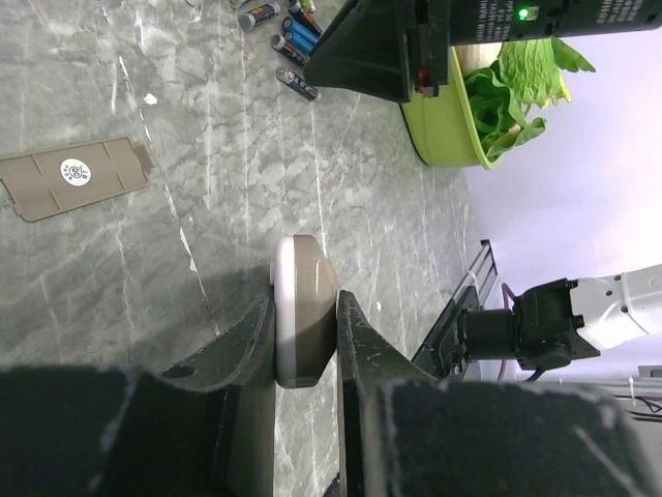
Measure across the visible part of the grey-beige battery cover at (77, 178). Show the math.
Real span ≈ 2.5 cm
Opposite edges: (71, 145), (83, 205)
Span in pixels = √((83 − 71)² + (205 − 145)²) = 61 px
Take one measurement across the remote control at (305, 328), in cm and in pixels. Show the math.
Real span ≈ 4.7 cm
Opposite edges: (301, 235), (309, 386)
Span in pixels = √((309 − 301)² + (386 − 235)²) = 151 px
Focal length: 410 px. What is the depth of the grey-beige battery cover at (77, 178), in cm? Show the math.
Distance = focal length × real span / span in pixels = 410 × 2.5 / 61 = 16.8 cm
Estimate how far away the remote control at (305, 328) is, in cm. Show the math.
Distance = focal length × real span / span in pixels = 410 × 4.7 / 151 = 12.8 cm
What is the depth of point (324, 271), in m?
0.127
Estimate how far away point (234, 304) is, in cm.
22.3
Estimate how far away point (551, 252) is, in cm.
71.1
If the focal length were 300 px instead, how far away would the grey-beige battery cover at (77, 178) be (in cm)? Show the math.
Distance = focal length × real span / span in pixels = 300 × 2.5 / 61 = 12.3 cm
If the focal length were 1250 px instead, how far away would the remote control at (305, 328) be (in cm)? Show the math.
Distance = focal length × real span / span in pixels = 1250 × 4.7 / 151 = 38.9 cm
